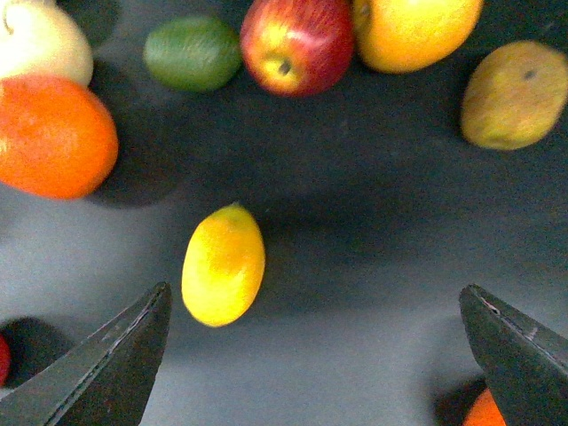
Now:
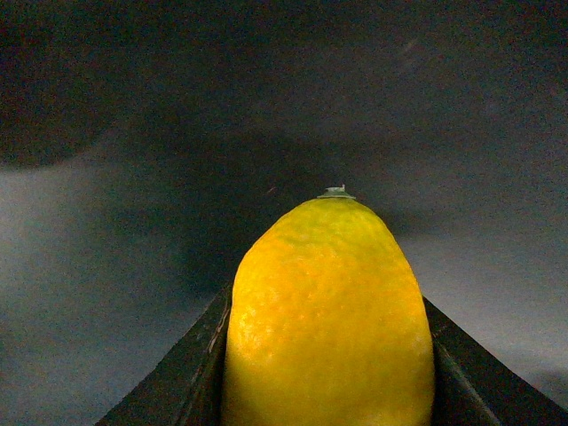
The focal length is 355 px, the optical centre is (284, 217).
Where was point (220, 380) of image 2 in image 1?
on the gripper
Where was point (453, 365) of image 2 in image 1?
on the gripper
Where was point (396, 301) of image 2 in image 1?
moved
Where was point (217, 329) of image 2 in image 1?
on the gripper
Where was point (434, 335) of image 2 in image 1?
on the gripper
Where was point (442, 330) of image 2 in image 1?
on the gripper
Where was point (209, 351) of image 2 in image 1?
on the gripper
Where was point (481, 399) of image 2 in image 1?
on the gripper
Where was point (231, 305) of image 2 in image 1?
on the gripper
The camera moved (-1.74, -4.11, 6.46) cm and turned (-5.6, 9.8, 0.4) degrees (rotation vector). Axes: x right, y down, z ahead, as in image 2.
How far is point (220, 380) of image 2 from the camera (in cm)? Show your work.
Same point in image 1: it moves with the camera, so can't triangulate
Depth by eye ~ 7.3 cm
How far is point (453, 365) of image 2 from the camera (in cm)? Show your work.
Same point in image 1: it moves with the camera, so can't triangulate
Depth by eye ~ 6.6 cm
